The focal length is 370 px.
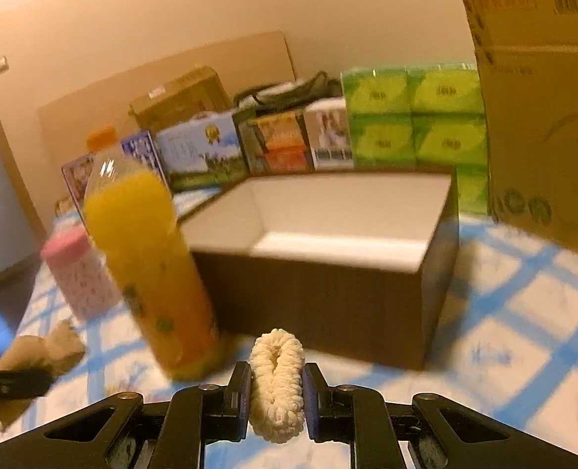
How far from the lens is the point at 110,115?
5.132 feet

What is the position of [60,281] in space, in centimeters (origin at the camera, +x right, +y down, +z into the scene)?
(-36.4, 6.6, 50.6)

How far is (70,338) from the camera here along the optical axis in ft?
0.695

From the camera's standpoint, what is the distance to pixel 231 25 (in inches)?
68.37

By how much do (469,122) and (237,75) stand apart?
5.058 feet

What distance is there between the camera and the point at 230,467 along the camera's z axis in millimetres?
261

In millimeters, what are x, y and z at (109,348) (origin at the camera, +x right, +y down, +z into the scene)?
(-248, 152, 451)

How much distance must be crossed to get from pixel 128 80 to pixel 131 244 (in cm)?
159.8

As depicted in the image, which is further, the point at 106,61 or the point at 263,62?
the point at 263,62

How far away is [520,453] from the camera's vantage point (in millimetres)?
57

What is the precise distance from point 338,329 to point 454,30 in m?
1.097

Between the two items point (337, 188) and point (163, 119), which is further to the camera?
point (163, 119)

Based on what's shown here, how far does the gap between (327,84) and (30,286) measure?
7.959 ft

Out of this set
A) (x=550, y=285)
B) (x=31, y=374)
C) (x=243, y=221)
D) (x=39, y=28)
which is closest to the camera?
(x=31, y=374)

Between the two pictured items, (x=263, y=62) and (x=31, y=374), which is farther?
(x=263, y=62)

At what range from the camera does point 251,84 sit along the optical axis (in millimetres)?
1840

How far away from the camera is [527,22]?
330mm

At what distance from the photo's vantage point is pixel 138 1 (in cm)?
150.0

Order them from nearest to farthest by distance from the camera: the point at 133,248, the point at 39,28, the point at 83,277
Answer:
the point at 133,248 < the point at 83,277 < the point at 39,28

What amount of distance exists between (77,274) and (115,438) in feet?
1.733

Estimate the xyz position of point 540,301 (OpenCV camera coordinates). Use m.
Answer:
(0.285, 0.066, 0.343)

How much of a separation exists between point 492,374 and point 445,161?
15.04 inches

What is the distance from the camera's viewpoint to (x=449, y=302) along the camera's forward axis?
0.389m
